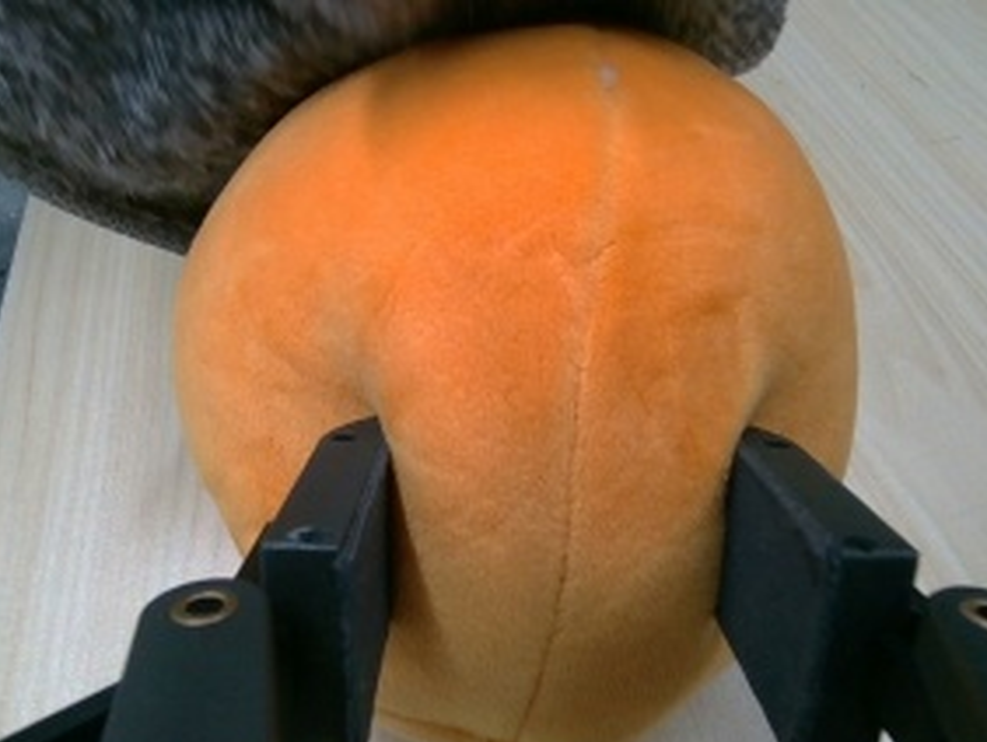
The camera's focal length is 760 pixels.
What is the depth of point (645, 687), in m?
0.09
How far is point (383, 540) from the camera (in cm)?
8.4
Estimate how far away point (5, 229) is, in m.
1.27
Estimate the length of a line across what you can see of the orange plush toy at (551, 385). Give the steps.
Real span ≈ 8.2 cm
Opposite edges: (319, 95), (717, 593)
Span in pixels = √((717 − 319)² + (593 − 95)²) = 638 px
